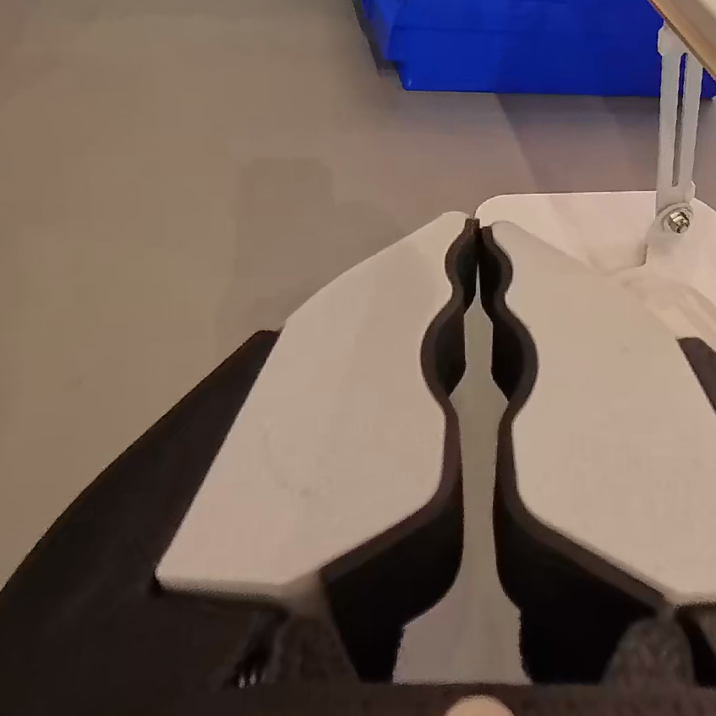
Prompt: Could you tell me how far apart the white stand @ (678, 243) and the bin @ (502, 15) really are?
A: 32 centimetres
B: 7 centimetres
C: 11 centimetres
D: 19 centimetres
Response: D

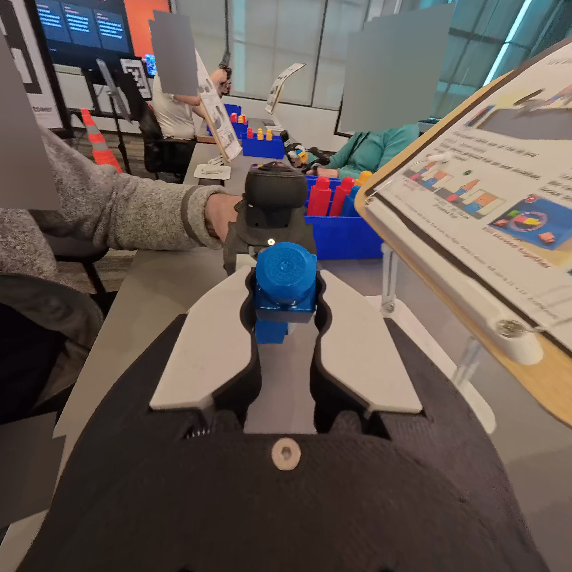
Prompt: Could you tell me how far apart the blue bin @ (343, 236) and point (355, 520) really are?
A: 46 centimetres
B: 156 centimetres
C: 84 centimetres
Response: A

